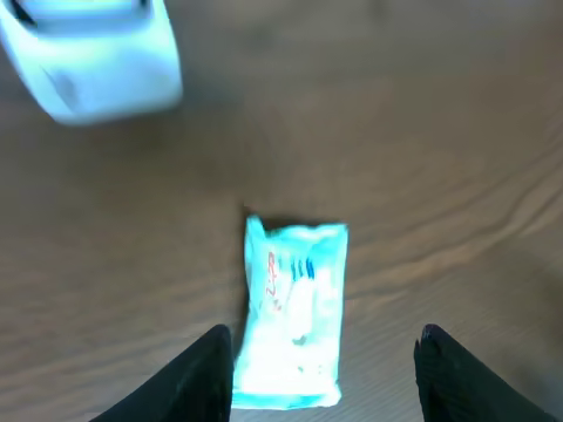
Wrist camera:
What's the forward offset of the packet from the fingertips along the tool axis (centimetres)? Round it.
Roughly 13 cm.
Left or right of the gripper: the packet?
Confirmed: left.
